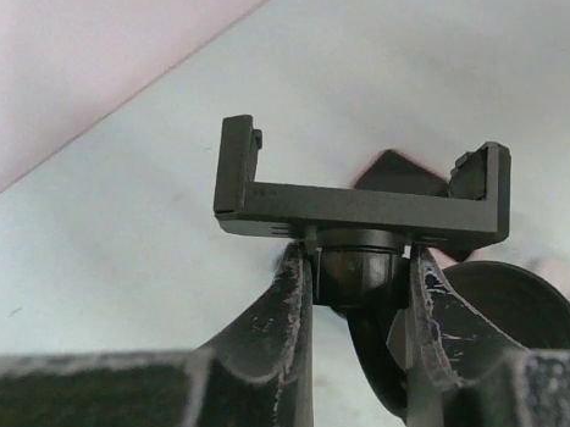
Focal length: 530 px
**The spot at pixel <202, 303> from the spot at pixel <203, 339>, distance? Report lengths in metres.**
Around 0.04 m, point to point.

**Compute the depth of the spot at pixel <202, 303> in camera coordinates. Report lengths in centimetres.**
Looks like 53 cm.

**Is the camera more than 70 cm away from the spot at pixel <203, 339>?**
No.

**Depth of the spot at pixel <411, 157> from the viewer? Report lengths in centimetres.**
55 cm from the camera.

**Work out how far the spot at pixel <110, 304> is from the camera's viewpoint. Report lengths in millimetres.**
553 mm from the camera.

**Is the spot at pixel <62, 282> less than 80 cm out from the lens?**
Yes.

